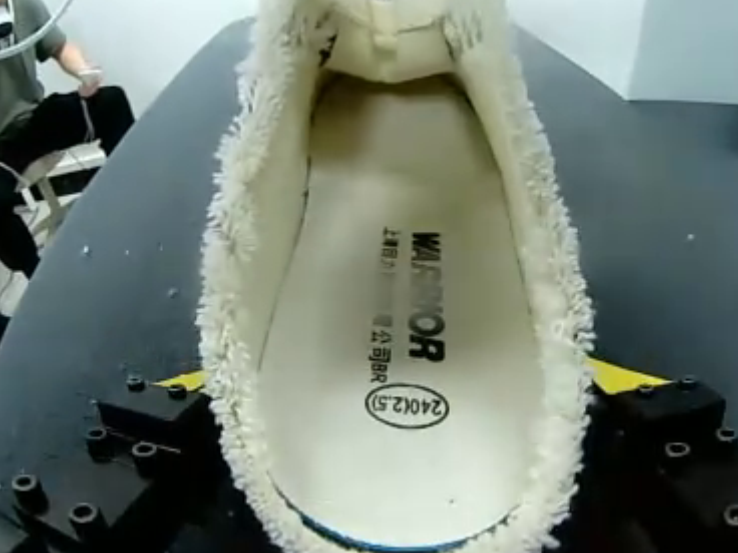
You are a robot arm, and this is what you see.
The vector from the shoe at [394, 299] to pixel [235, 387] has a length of 4.7 cm.
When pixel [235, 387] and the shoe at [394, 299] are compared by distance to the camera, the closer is pixel [235, 387].
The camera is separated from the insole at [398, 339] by 9.9 cm.
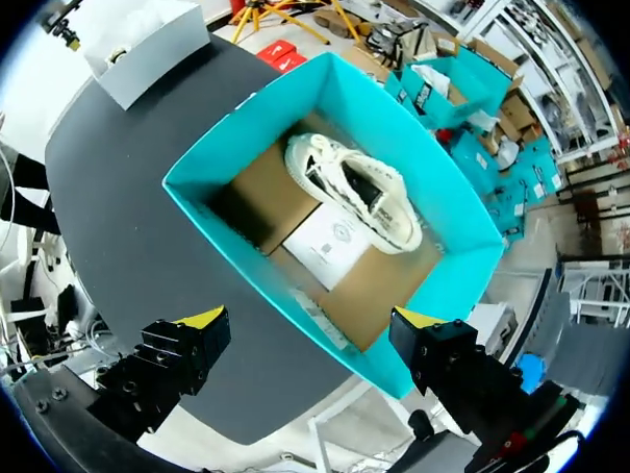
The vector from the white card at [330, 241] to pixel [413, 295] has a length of 19.4 cm.
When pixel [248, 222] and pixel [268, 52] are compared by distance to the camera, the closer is pixel [248, 222].
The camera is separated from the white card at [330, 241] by 37.3 cm.
